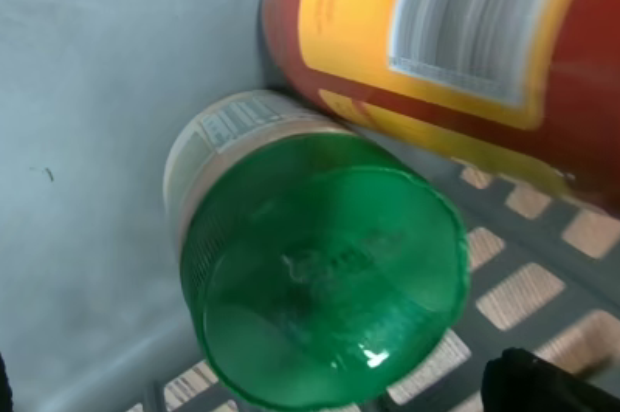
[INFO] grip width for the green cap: 2.4 inches
